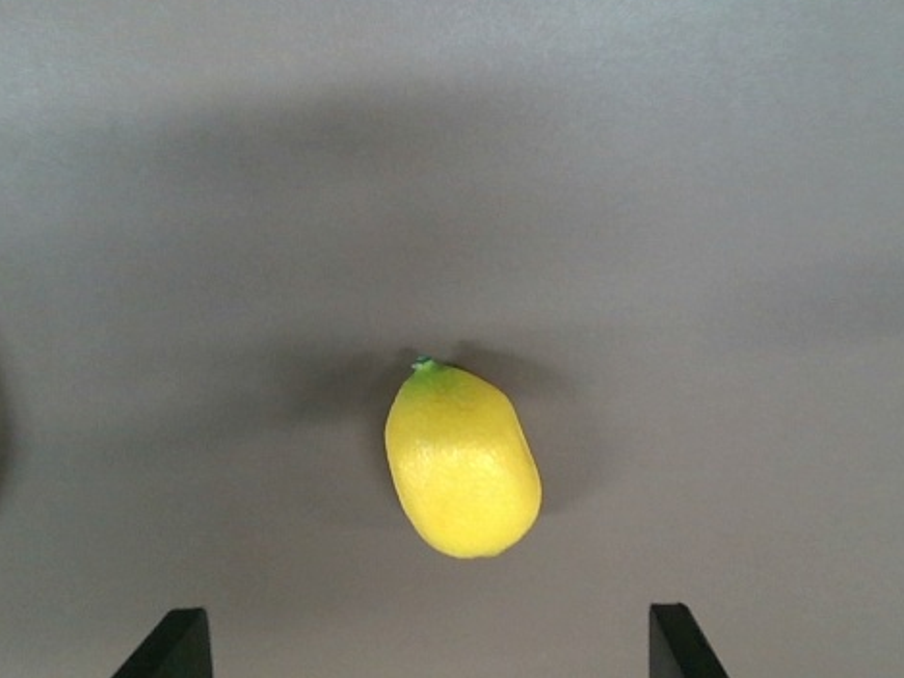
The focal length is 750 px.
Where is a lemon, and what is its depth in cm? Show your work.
Location: (465, 474)
Edges: (421, 359), (494, 554)
Span in pixels = sqrt((494 - 421)^2 + (554 - 359)^2) = 208 px
Actual span: about 8.8 cm
Depth = focal length * actual span / span in pixels = 750 * 8.8 / 208 = 31.7 cm
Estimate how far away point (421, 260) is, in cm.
32.4
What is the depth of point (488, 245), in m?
0.321
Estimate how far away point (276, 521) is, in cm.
37.4
